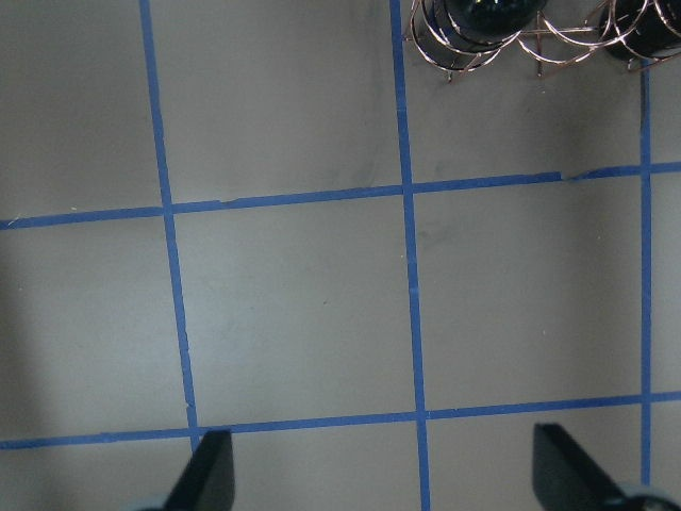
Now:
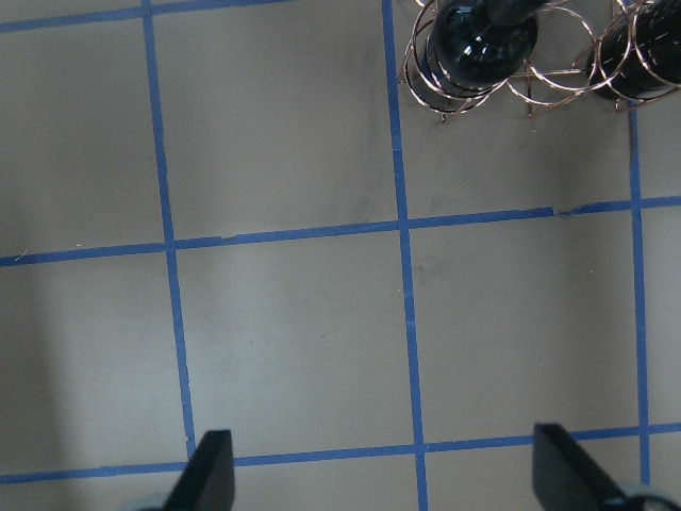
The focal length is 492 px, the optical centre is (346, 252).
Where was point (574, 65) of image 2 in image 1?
[585, 23]
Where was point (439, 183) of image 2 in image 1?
[445, 146]
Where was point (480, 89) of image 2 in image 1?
[490, 44]
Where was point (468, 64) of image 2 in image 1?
[481, 13]
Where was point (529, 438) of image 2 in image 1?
[531, 406]
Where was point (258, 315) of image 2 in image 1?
[258, 281]
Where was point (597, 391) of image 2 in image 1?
[600, 359]
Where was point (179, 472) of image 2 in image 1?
[179, 438]
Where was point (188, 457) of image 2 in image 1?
[189, 423]
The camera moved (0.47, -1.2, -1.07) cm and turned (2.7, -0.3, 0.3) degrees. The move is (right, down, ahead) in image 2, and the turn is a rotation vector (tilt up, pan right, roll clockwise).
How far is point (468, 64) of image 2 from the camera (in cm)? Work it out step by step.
Match in image 1: (481, 13)
Lens distortion: small
With the camera's turn undone = (481, 13) rotated by (-2.7, 0.3, -0.3) degrees = (480, 40)
Shift in y = 40 - 64 = -24 px
Pixels from centre = 40 - 252 = -212 px
Depth = (focal length · move down - pixels from centre · move ahead) / shift = (492 · (-1.2) - (-212) · (-1.07)) / (-24) = (-590.4 - 226.84) / (-24) = -817.24 / (-24) = 34.1 cm
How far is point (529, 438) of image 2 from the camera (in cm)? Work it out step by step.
Match in image 1: (531, 406)
Lens distortion: small
With the camera's turn undone = (531, 406) rotated by (-2.7, 0.3, -0.3) degrees = (538, 431)
Shift in x = 538 - 529 = 9 px, too small to triangulate
Estimated depth ≈ 52.2 cm
